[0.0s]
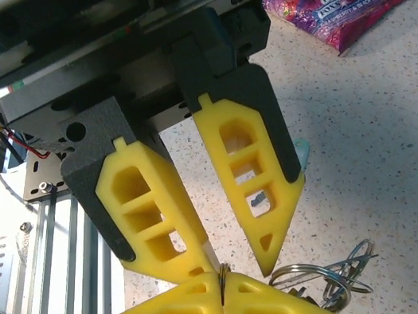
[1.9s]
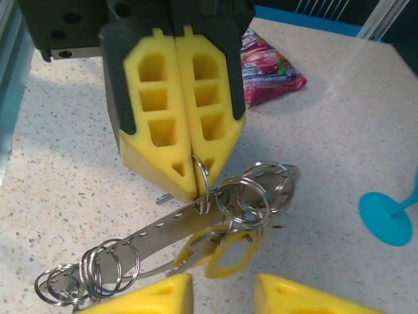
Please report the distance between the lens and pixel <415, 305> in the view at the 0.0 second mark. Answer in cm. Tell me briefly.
22.5 centimeters.
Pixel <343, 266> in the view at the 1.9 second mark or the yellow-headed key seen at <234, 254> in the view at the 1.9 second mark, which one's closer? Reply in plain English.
The yellow-headed key seen at <234, 254> in the view at the 1.9 second mark, I think.
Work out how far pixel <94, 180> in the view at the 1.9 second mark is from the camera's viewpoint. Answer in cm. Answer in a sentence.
That's 31.0 centimeters.
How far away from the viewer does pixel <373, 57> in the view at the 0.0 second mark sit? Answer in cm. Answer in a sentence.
Pixel <373, 57> in the view at the 0.0 second mark sits about 34.1 centimeters away.
